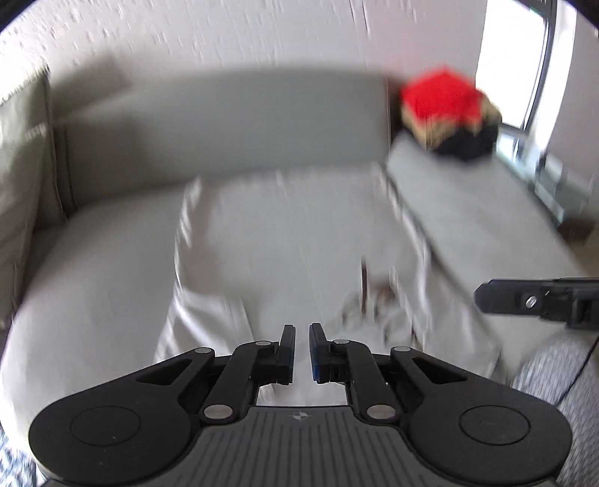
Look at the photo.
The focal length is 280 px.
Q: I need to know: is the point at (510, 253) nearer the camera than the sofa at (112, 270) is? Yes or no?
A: Yes.
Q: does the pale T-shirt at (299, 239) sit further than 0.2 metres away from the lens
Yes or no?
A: Yes.
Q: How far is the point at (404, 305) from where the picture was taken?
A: 0.340 metres.
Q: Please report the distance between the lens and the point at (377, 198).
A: 0.514 metres.
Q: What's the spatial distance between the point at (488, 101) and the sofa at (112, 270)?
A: 0.781 metres.
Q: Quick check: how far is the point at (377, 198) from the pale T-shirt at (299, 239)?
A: 0.193 metres.
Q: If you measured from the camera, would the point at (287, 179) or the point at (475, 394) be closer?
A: The point at (475, 394).
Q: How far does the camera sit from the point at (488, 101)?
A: 0.395 metres.
